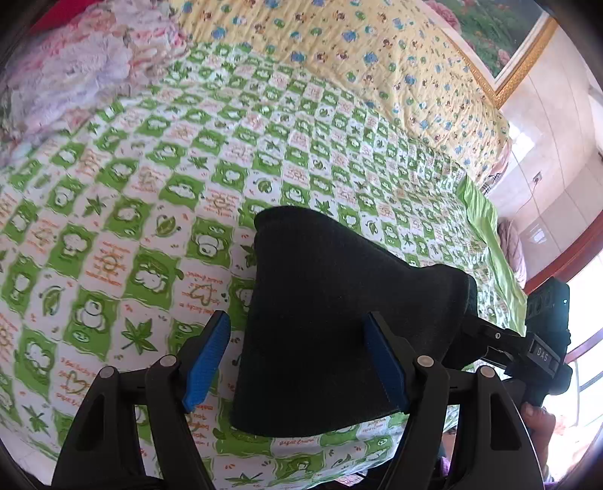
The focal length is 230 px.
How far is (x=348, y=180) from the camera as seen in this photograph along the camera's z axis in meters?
0.397

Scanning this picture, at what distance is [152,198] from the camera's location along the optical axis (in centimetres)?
19.7

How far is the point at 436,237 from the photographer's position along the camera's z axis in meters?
0.443

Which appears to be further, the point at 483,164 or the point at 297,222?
the point at 483,164

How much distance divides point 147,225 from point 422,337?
249 mm

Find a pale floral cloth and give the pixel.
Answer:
[75, 72]

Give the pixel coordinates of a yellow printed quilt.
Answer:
[339,49]

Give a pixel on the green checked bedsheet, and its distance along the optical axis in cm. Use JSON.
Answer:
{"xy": [151, 211], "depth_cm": 19.0}

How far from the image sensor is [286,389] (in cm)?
11.4

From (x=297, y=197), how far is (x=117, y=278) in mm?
234

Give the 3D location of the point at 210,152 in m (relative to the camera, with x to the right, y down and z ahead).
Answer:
(-0.112, -0.131, 0.270)

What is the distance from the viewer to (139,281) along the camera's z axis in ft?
0.504

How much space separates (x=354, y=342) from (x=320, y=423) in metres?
0.054

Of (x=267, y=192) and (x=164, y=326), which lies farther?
(x=267, y=192)

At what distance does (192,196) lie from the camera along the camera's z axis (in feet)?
0.727

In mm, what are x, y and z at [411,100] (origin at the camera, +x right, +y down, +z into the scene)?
(356, -471, 542)

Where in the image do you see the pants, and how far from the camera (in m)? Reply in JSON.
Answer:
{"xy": [332, 332], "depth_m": 0.126}

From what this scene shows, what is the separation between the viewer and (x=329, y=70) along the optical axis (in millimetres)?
481

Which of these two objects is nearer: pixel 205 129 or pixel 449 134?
pixel 205 129

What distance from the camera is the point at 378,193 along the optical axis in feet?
1.427

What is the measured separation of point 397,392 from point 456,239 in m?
0.575
